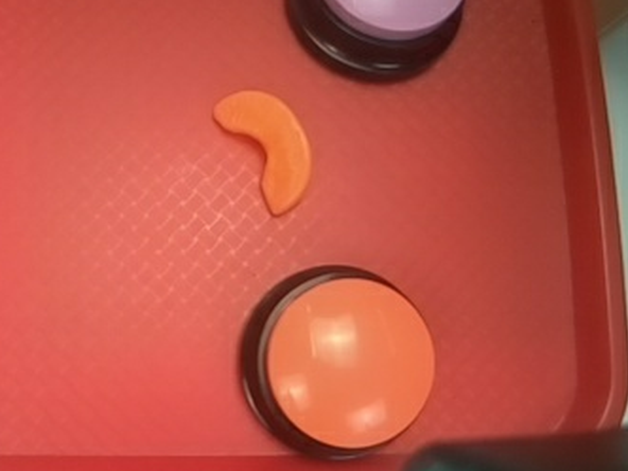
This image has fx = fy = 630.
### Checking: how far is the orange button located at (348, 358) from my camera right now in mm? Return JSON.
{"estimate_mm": 261}

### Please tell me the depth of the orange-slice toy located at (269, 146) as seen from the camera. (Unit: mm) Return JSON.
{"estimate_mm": 295}

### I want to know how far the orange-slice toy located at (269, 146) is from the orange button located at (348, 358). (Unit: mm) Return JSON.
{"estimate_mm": 103}

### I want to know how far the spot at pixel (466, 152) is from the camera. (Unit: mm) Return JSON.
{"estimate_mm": 329}

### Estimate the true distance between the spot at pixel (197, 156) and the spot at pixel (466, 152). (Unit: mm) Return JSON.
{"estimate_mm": 130}

